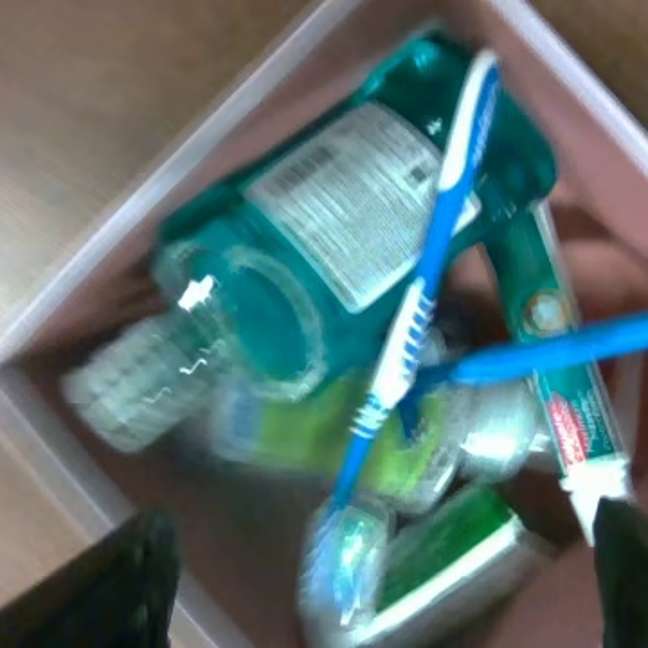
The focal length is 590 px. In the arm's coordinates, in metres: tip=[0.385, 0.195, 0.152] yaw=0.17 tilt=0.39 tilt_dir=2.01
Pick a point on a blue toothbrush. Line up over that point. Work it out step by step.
Blue toothbrush: at (395, 377)
Spot straight below the gripper: (407, 407)
Error right in the image ≈ -0.003 m
Error up in the image ≈ 0.013 m
Image right, in the arm's axes = (cos(yaw), sin(yaw)) = (cos(0.17), sin(0.17)) = (0.986, 0.169)
Image up, in the arm's axes = (-sin(yaw), cos(yaw)) = (-0.169, 0.986)
Move = error right * image right + error up * image up = -0.003 * (0.986, 0.169) + 0.013 * (-0.169, 0.986) = (-0.005, 0.012) m
Target = tip + move = (0.385, 0.195) + (-0.005, 0.012) = (0.380, 0.207) m
Distance to move = sqrt((-0.005)^2 + 0.012^2) = 0.013 m
Lined up to begin with (within 0.02 m)? 0.013 < 0.02, so yes
